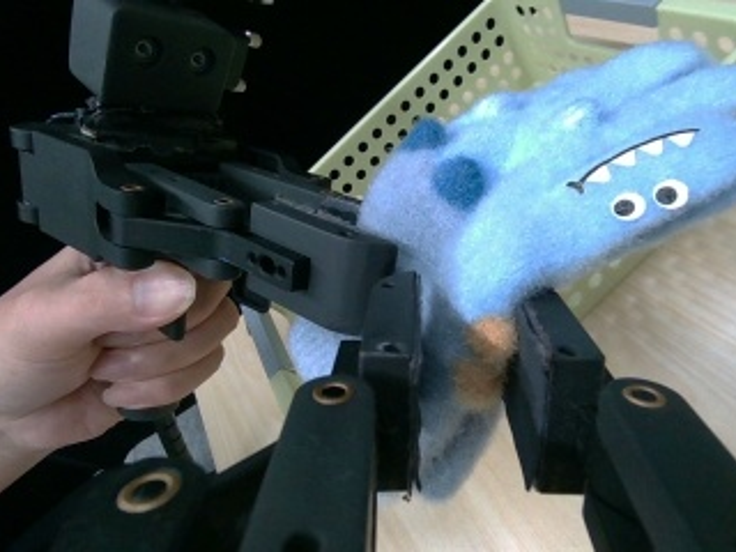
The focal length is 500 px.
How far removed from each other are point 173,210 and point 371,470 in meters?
0.107

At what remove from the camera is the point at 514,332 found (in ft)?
0.281

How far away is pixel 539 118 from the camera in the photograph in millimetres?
95

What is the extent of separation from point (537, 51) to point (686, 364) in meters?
0.263

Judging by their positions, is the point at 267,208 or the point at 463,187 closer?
the point at 463,187

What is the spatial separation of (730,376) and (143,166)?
25.3cm

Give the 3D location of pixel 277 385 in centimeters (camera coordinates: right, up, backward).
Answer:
(-4.9, -6.0, -27.8)

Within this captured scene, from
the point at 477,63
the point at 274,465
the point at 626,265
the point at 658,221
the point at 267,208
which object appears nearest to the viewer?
the point at 274,465

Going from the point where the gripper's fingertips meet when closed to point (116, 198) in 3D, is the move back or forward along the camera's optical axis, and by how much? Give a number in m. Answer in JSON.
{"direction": "forward", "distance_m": 0.021}

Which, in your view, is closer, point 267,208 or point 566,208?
point 566,208

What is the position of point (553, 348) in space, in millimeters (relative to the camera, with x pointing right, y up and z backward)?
(26, -10, -69)

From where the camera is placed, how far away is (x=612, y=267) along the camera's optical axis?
0.850 ft

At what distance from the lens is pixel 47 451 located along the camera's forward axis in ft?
0.683

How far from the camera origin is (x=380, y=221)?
110 millimetres

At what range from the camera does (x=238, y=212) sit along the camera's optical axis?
0.433 feet

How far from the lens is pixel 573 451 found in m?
0.071

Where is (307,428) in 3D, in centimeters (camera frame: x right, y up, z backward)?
(-0.7, -1.8, -6.0)

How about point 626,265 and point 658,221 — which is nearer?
point 658,221

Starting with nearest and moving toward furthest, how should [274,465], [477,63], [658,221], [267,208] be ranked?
[274,465], [658,221], [267,208], [477,63]

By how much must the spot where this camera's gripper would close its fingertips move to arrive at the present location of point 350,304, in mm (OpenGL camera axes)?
(-22, 0, -4)

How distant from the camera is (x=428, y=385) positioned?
91 millimetres

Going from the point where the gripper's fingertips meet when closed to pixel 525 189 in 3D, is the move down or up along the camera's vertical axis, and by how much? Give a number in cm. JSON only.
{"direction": "up", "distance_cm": 2.2}

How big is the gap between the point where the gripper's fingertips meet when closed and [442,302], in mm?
21

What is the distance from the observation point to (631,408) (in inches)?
2.35

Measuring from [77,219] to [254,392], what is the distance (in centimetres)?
29.1

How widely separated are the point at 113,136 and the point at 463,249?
12.3 centimetres
